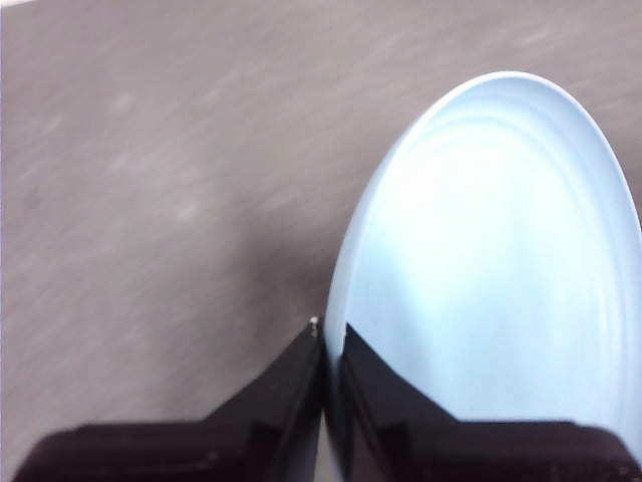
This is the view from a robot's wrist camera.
<question>24 cm: is the point at (x=76, y=191) farther than that from the camera?
a. Yes b. No</question>
<answer>a</answer>
<question>Which is closer to the camera if you compare the point at (x=484, y=98) and the point at (x=94, y=114)?
a. the point at (x=484, y=98) b. the point at (x=94, y=114)</question>
<answer>a</answer>
<question>From where the camera is, is the point at (x=530, y=348) the more distant one compared to the point at (x=335, y=38)?
a. Yes b. No</question>
<answer>b</answer>
<question>Does the camera see the point at (x=324, y=188) at a greater distance than the point at (x=492, y=387)?
a. No b. Yes</question>
<answer>b</answer>
<question>Next, the distance between the point at (x=94, y=114) and the point at (x=335, y=38).
a. 25.1 cm b. 43.6 cm</question>
<answer>a</answer>
